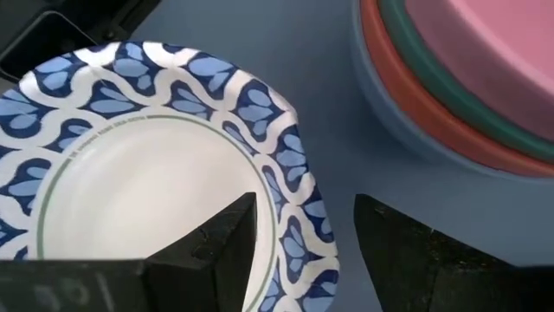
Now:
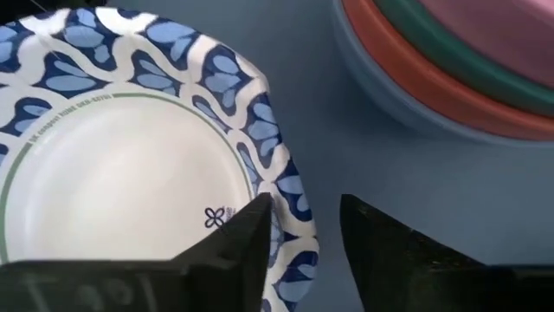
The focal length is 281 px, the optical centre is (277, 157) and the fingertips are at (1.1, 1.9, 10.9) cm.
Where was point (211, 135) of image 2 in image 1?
[237, 156]
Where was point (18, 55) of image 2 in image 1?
[71, 82]
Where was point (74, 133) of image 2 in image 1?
[109, 149]
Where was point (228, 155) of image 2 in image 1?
[253, 175]
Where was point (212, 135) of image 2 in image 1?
[238, 156]
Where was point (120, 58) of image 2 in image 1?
[160, 86]
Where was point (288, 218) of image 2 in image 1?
[313, 239]
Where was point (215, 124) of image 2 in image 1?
[241, 147]
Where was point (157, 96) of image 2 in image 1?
[188, 119]
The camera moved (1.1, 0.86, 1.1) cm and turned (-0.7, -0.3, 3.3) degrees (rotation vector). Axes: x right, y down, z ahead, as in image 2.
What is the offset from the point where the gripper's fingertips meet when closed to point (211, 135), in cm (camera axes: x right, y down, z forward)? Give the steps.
Same point in image 1: (237, 156)
Lens distortion: small
With the camera's turn undone = (237, 156) rotated by (0.7, 0.3, -3.3) degrees = (238, 155)
Parallax in x = 238 − 211 = 27 px
Pixels from centre = 238 − 277 = -39 px
Depth = (focal length × move right − pixels from centre × move ahead) / parallax = (281 × 1.1 − (-39) × 1.1) / 27 = (309.1 − (-42.9)) / 27 = 352 / 27 = 13.0 cm
Right of the camera = (x − centre x) × depth / focal length = (211 − 277) × 13.0 / 281 = -3.1 cm
Down from the camera = (y − centre y) × depth / focal length = (135 − 157) × 13.0 / 281 = -1.0 cm
Offset = (right, down, depth) − fingertips = (-3.1, -1.0, 13.0) − (1.1, 1.9, 10.9) = (-4.2, -2.9, 2.1) cm
Between the fingers? no
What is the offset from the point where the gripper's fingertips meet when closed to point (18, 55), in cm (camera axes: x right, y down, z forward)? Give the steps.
Same point in image 1: (71, 82)
Lens distortion: small
With the camera's turn undone = (71, 82) rotated by (0.7, 0.3, -3.3) degrees = (69, 91)
Parallax in x = 69 − 18 = 51 px
Pixels from centre = 69 − 277 = -208 px
Depth = (focal length × move right − pixels from centre × move ahead) / parallax = (281 × 1.1 − (-208) × 1.1) / 51 = (309.1 − (-228.8)) / 51 = 537.9 / 51 = 10.5 cm
Right of the camera ≈ -9.8 cm
Down from the camera ≈ -3.9 cm
Offset = (right, down, depth) − fingertips = (-9.8, -3.9, 10.5) − (1.1, 1.9, 10.9) = (-10.9, -5.8, -0.4) cm
Between the fingers? no
